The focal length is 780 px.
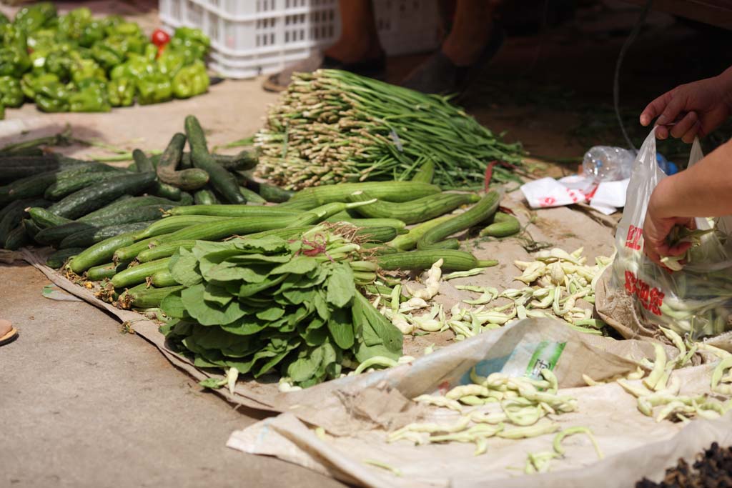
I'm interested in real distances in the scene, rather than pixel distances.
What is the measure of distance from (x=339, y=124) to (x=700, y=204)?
2.58 metres

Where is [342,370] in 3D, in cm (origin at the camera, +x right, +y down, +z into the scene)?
(-10, 53, 331)

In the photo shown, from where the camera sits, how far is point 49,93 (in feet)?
21.2

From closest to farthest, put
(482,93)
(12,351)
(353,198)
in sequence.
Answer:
(12,351) < (353,198) < (482,93)

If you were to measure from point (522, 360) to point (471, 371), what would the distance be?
214mm

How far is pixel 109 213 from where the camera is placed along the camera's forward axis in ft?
14.0

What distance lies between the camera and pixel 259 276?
2.97 m

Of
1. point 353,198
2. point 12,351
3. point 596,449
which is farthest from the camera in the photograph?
point 353,198

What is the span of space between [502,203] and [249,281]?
8.03 feet

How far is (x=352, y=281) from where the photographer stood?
3.08 meters

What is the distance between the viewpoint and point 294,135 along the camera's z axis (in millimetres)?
5094

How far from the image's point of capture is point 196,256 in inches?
122

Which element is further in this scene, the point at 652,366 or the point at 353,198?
the point at 353,198

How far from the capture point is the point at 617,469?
2494mm

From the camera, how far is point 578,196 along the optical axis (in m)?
4.97

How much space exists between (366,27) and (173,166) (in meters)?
2.88

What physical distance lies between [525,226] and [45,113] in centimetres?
415

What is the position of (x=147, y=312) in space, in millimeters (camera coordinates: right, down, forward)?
(-1021, 321, 3666)

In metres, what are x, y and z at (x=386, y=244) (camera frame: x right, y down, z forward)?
(0.11, 0.00, 4.18)

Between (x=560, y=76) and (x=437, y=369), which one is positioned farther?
(x=560, y=76)

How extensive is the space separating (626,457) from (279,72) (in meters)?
5.55

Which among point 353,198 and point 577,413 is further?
point 353,198

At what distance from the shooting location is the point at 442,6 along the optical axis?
755 centimetres
